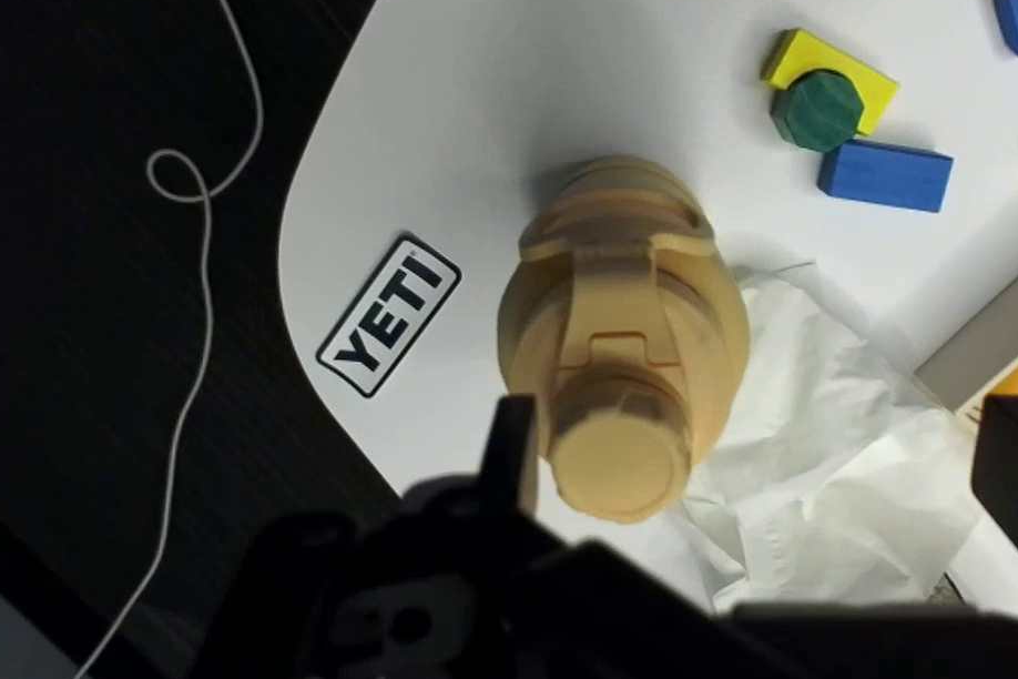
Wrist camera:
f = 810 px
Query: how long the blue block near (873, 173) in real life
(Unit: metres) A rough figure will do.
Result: I'd guess 0.06 metres.
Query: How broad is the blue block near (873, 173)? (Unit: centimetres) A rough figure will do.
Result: About 3 centimetres across.
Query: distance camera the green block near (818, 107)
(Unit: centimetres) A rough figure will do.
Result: The camera is 41 centimetres from the green block near (818, 107).
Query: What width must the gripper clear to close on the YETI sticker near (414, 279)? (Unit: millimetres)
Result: Maybe 42 millimetres.
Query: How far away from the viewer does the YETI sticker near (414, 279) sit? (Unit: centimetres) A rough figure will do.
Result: Close to 48 centimetres.
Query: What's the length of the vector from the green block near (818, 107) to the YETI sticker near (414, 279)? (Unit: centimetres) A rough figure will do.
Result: Just about 24 centimetres.
